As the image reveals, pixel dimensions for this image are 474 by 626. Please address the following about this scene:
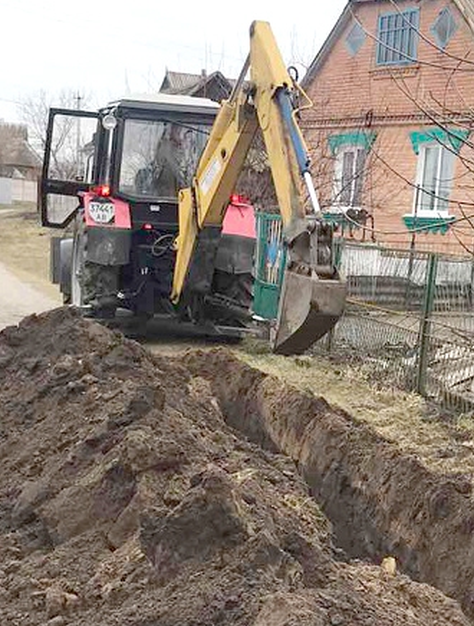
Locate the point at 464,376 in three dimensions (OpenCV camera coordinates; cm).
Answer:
(208, 58, 992)

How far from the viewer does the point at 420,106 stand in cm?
508

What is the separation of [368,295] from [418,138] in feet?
21.7

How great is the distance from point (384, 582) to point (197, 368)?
22.1ft

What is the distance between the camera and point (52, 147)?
13708 mm

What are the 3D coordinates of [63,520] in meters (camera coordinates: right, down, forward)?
(-1.02, 1.22, 6.38)

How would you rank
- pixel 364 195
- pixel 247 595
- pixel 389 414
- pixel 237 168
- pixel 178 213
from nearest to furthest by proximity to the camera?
pixel 247 595, pixel 389 414, pixel 237 168, pixel 178 213, pixel 364 195

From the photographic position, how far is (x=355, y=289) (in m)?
14.2

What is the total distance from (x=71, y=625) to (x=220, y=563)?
0.77 meters

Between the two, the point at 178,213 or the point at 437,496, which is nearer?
the point at 437,496

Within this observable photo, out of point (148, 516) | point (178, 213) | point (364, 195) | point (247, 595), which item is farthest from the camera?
point (364, 195)

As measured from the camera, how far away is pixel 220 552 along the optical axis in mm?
5067

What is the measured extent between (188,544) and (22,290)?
54.1ft

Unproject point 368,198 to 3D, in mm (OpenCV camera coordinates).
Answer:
(2704, -2308, 22873)

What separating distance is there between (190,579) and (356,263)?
1058cm

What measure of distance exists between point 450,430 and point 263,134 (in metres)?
3.06

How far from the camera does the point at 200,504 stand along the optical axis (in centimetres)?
521

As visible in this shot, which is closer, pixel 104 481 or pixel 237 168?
pixel 104 481

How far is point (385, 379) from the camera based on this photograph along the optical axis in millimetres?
11117

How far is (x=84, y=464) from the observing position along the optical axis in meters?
7.01

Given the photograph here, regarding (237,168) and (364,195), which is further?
(364,195)

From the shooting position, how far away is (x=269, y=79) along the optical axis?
954 centimetres

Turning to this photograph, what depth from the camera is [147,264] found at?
13495 millimetres
